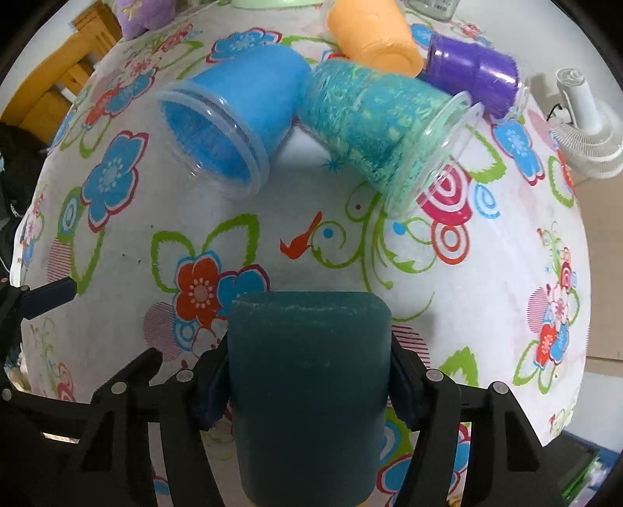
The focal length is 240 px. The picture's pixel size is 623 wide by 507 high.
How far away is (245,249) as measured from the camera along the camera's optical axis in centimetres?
13.4

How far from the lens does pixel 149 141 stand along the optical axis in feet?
0.48

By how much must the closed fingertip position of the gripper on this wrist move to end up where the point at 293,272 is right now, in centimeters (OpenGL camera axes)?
(-1.0, 3.4, -0.3)

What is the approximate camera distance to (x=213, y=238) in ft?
0.44

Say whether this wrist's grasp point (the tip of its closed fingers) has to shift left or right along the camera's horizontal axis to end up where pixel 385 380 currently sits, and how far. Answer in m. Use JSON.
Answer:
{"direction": "right", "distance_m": 0.027}

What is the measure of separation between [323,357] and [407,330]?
2.98 inches

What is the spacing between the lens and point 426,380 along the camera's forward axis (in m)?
0.07

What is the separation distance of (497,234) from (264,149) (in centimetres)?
16.2

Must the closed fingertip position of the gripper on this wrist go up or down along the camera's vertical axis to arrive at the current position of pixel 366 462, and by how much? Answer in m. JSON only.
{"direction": "down", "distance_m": 0.041}

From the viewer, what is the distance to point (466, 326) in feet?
0.41

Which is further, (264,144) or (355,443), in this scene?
(264,144)

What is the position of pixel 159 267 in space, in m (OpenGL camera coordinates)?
(-0.097, 0.000, -0.133)

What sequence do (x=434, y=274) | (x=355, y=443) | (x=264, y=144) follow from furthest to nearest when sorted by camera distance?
(x=434, y=274) → (x=264, y=144) → (x=355, y=443)

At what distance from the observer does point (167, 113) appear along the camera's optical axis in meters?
0.09

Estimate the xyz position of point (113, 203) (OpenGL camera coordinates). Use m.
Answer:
(-0.158, 0.051, -0.140)

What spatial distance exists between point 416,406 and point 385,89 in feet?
0.40

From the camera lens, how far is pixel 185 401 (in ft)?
0.20

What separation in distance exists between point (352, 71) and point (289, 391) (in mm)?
141

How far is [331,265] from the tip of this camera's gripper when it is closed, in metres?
0.04

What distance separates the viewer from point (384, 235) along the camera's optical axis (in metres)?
0.13

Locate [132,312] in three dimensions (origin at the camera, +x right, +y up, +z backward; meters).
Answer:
(-0.122, -0.031, -0.130)

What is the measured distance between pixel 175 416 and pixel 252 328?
0.04 m

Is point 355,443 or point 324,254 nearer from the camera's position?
point 355,443

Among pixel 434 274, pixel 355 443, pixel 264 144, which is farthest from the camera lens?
pixel 434 274

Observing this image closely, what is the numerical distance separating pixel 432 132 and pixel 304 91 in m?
0.07

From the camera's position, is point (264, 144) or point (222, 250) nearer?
point (264, 144)

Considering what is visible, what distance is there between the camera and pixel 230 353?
7.9 centimetres
